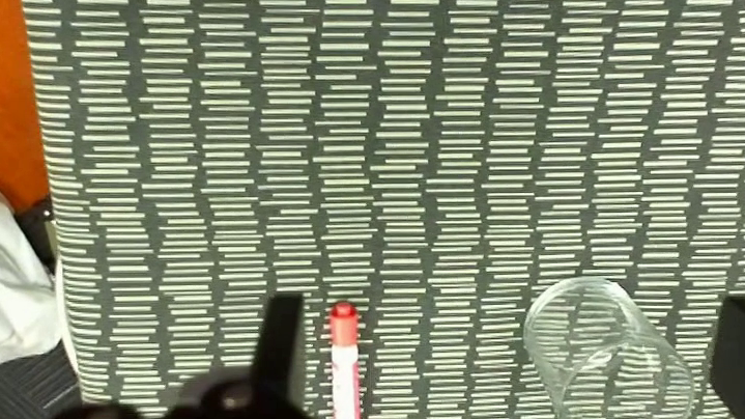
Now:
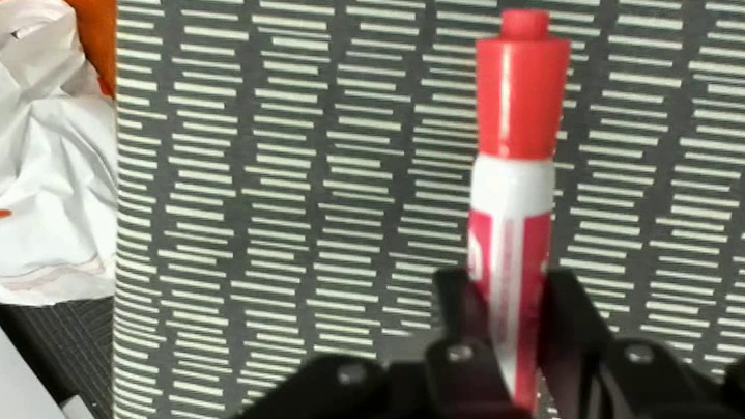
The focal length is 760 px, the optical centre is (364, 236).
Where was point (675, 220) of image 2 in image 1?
[435, 360]
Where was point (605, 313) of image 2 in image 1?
[404, 414]
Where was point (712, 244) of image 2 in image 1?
[458, 369]
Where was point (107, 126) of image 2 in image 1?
[1, 222]
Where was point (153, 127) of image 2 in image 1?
[101, 354]
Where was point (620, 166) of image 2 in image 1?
[399, 336]
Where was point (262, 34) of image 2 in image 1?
[166, 294]
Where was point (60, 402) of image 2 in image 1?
out of view
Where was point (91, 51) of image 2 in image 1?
out of view
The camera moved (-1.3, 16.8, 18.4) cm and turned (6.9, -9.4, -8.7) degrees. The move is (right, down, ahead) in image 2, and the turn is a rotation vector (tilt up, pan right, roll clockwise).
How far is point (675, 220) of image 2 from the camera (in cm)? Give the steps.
Match in image 1: (435, 360)
Lens distortion: small
Corrected for the turn = (435, 360) rotated by (-6.9, 9.4, 8.7) degrees = (539, 481)
Disparity in y = 481 − 220 = 261 px
Pixels from centre = 481 − 236 = 245 px
Depth = (focal length × move down − pixels from centre × move ahead) ÷ disparity = (760 × 16.8 − 245 × 18.4) ÷ 261 = (12768 − 4508) ÷ 261 = 8260 ÷ 261 = 31.6 cm
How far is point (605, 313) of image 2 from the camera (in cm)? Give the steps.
Match in image 1: (404, 414)
Lens distortion: small
Corrected for the turn = (404, 414) rotated by (-6.9, 9.4, 8.7) degrees = (498, 532)
Disparity in y = 532 − 313 = 219 px
Pixels from centre = 532 − 236 = 296 px
Depth = (focal length × move down − pixels from centre × move ahead) ÷ disparity = (760 × 16.8 − 296 × 18.4) ÷ 219 = (12768 − 5446.4) ÷ 219 = 7321.6 ÷ 219 = 33.4 cm
